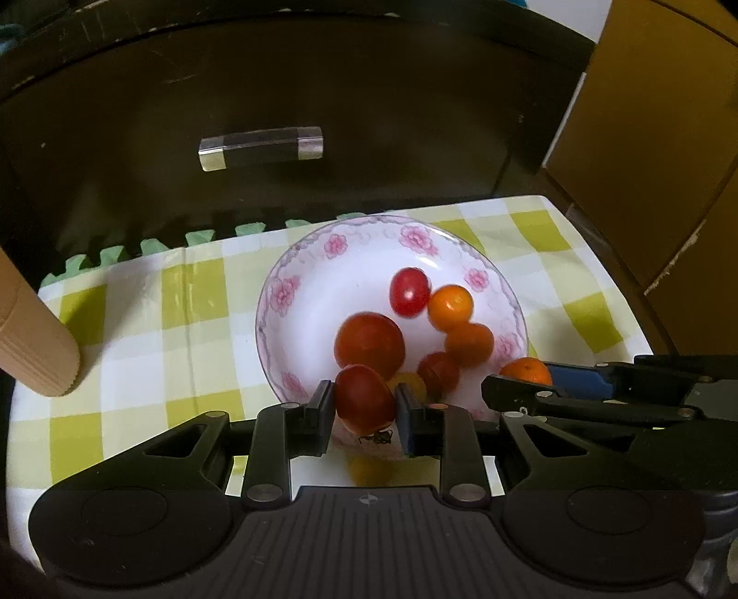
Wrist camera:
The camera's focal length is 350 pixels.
Query: What is the true 3D distance from the surface at [538, 118] to the surface at [402, 46]? Measure in m. No need to be exact. Answer in a sentence.
Result: The estimated distance from the surface at [402, 46] to the surface at [538, 118] is 0.15 meters.
Query: How far does the surface at [448, 386] lie from the point of view of this shot? Measure in m. No need to be exact. Answer in a sentence.
Result: From the lens, the surface at [448, 386] is about 0.21 meters away.
Query: How far are the surface at [225, 395] and the surface at [448, 386] from each other? Measure in m. No need to be exact. Answer in a sentence.
Result: The estimated distance from the surface at [448, 386] to the surface at [225, 395] is 0.15 meters.
Query: Which is farther from the spot the photo was taken from, the surface at [225, 395] or the surface at [538, 118]? Answer in a sentence.
Result: Of the surface at [225, 395] and the surface at [538, 118], the one farther from the camera is the surface at [538, 118].
Query: From where this photo was taken, how far away is the surface at [472, 333]? Measure in m. No need to be exact. Answer in a sentence.
Result: The range from the camera to the surface at [472, 333] is 0.22 meters.
Query: How far does the surface at [274, 327] lie from the point of view of this shot? Measure in m. No need to be exact. Answer in a sentence.
Result: The distance from the camera to the surface at [274, 327] comes out to 0.22 meters.
